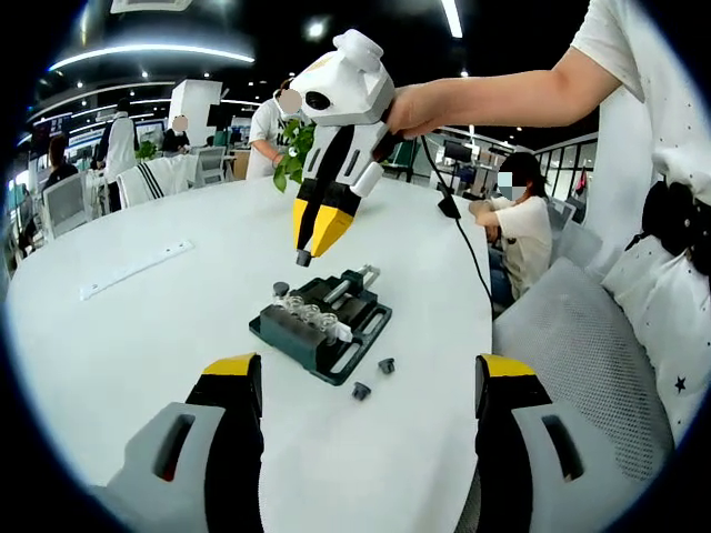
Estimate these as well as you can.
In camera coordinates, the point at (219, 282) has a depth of 33.1 centimeters.
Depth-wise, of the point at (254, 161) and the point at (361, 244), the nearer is the point at (361, 244).
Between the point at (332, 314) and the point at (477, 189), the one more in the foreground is the point at (332, 314).
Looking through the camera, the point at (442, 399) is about 21.2 centimeters away.
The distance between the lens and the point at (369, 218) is 75.7 centimeters.
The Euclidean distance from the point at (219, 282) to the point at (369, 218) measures 52.5 centimeters.
